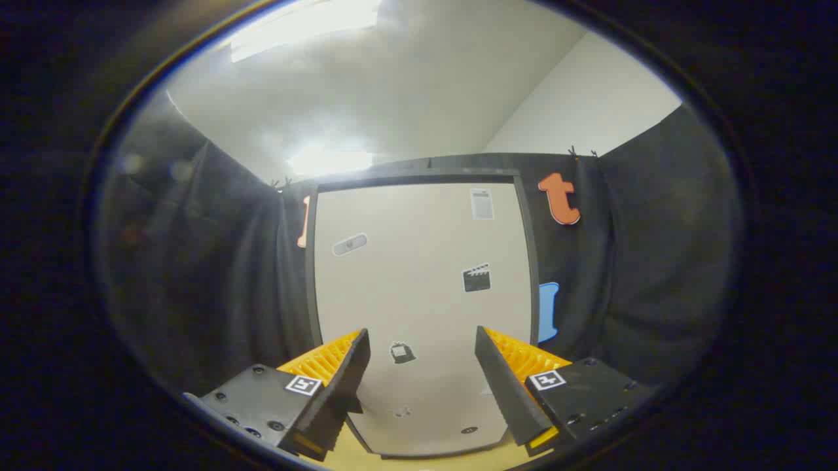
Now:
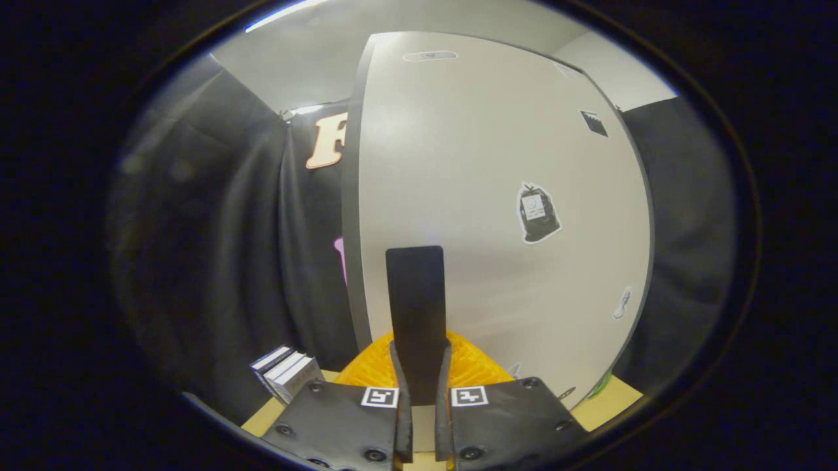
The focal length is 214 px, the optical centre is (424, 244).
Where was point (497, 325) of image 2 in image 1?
[390, 396]
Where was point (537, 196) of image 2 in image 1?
[405, 348]
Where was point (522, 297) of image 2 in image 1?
[400, 387]
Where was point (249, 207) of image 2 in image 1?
[254, 277]
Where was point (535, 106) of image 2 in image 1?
[416, 285]
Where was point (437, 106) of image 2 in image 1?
[352, 299]
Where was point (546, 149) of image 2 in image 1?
[416, 321]
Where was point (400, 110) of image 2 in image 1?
[334, 301]
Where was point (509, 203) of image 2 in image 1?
[388, 352]
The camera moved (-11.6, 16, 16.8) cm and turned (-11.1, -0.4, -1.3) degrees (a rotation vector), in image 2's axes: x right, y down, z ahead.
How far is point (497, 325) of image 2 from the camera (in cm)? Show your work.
Same point in image 1: (390, 396)
Lens distortion: too large to triangulate
Estimated depth ≈ 14.7 cm
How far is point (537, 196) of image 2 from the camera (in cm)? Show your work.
Same point in image 1: (405, 348)
Lens distortion: too large to triangulate
Estimated depth ≈ 14.4 cm
